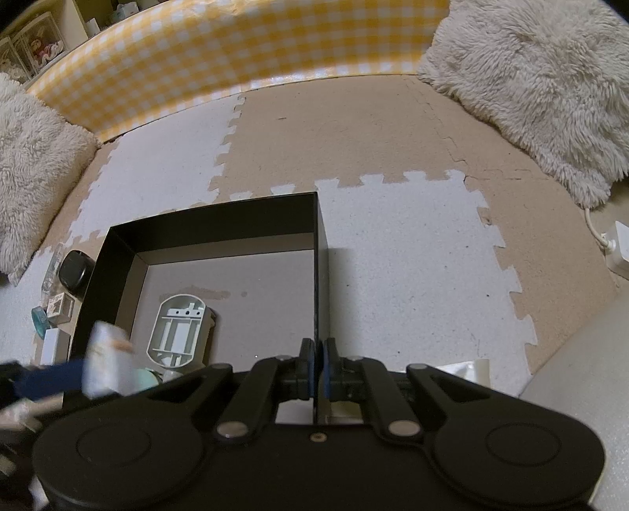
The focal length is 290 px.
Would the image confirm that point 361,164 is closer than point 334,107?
Yes

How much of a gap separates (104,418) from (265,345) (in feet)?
0.59

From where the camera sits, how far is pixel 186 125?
1.426 ft

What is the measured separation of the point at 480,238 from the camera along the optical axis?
0.25 meters

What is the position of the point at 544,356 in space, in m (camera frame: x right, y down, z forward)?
(0.188, 0.071, 0.186)

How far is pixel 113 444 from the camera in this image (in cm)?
4.1

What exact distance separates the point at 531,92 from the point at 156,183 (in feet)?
1.69

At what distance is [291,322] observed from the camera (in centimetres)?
23.1

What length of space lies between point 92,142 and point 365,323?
0.69 metres

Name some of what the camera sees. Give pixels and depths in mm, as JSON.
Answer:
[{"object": "open black cardboard box", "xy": [220, 224], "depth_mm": 232}, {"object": "black rounded case", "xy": [75, 271], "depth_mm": 263}]

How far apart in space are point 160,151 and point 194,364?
379 millimetres

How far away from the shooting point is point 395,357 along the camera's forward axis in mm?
209

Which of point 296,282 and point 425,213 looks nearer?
point 296,282

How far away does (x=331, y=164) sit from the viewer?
12.64 inches

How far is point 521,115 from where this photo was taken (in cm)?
26.6

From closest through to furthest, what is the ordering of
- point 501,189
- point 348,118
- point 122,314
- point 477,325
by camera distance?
point 477,325 → point 122,314 → point 501,189 → point 348,118

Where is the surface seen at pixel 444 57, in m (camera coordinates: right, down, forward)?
(0.192, -0.337, 0.337)

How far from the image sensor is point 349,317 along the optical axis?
230mm
